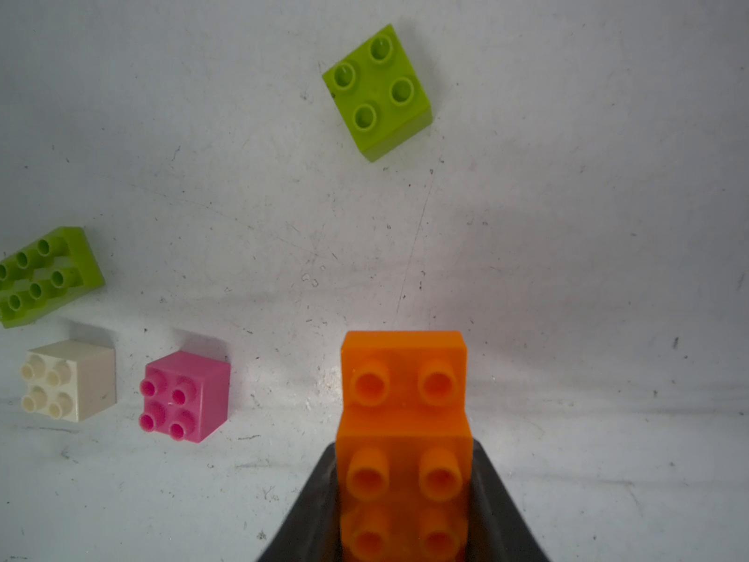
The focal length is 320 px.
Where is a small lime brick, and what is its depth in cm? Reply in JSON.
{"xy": [378, 90], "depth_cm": 12.1}
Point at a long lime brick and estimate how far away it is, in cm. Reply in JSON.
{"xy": [39, 279], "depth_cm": 16.1}
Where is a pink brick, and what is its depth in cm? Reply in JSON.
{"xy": [184, 396], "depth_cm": 14.7}
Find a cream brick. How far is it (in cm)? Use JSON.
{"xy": [69, 380], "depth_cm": 15.7}
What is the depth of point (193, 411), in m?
0.148
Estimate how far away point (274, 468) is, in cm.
16.6
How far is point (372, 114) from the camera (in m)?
0.121
